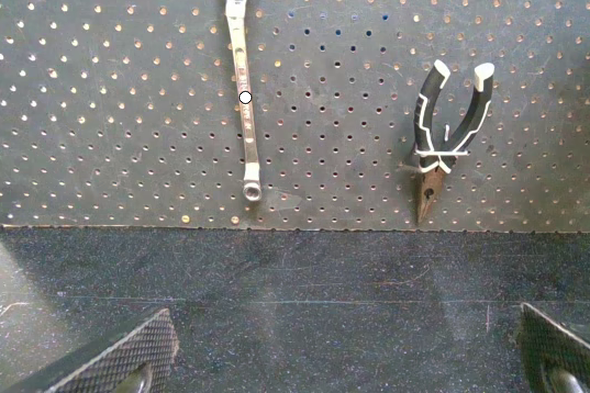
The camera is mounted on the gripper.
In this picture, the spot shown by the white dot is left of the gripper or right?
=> Left
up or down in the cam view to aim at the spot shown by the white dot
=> Up
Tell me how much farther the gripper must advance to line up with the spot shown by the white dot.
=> 23.6 cm
